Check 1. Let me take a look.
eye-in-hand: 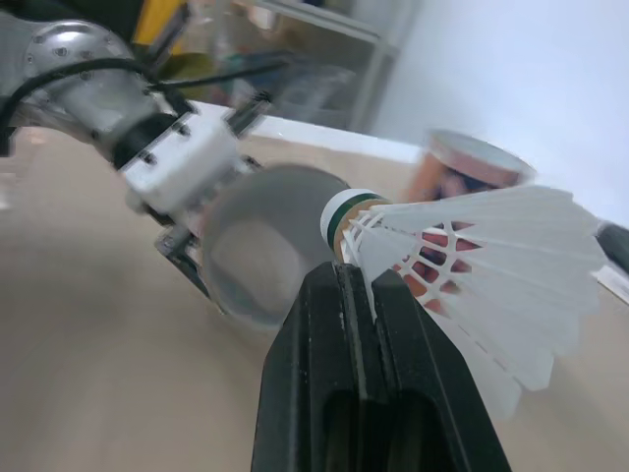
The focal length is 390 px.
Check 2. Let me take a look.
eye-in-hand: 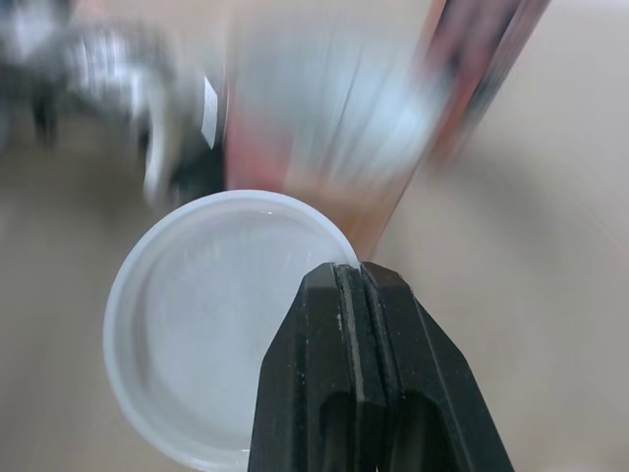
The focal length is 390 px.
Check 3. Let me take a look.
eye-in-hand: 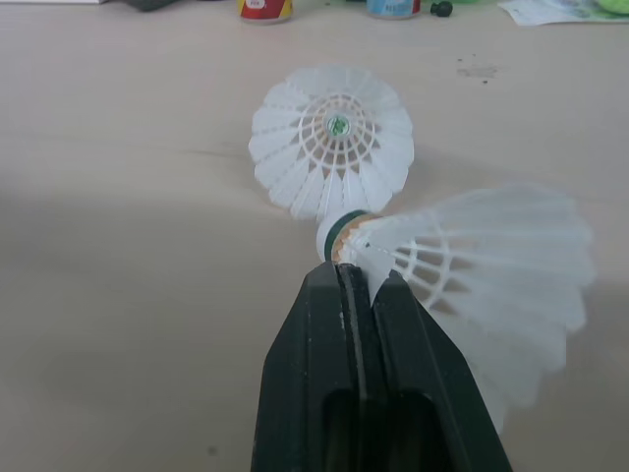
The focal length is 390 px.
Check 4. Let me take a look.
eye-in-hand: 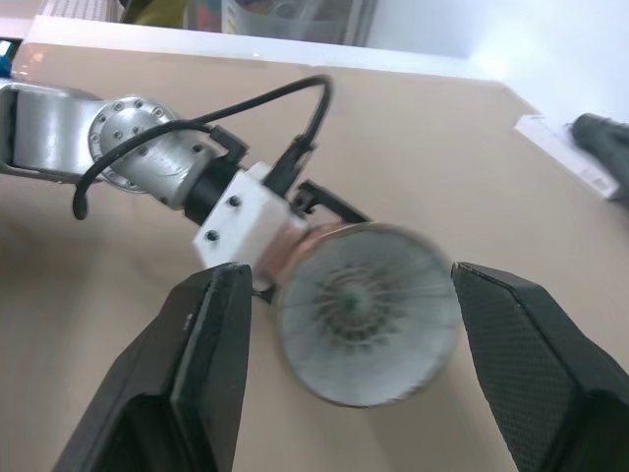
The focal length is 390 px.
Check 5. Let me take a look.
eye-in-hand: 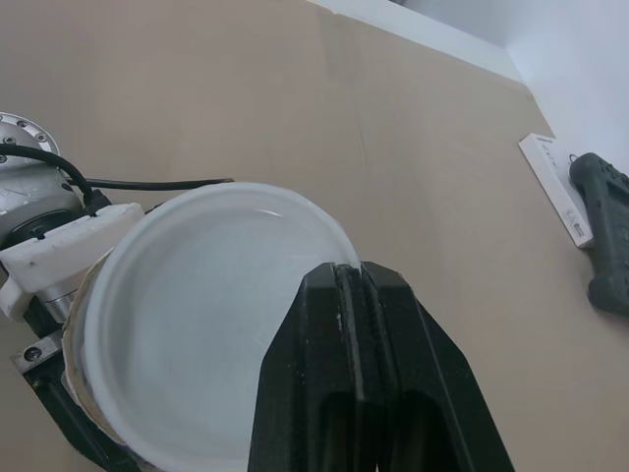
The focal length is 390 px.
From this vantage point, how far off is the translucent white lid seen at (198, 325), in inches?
around 4.0 in

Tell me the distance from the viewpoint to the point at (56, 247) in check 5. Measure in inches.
around 5.6 in

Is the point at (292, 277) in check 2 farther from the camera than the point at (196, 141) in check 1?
no

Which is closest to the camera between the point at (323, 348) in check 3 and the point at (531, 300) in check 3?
the point at (323, 348) in check 3

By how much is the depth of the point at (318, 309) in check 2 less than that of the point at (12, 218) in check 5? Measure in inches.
4.2 in

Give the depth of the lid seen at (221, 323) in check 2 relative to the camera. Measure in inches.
around 4.1 in

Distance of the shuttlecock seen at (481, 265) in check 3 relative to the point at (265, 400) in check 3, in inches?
around 3.3 in

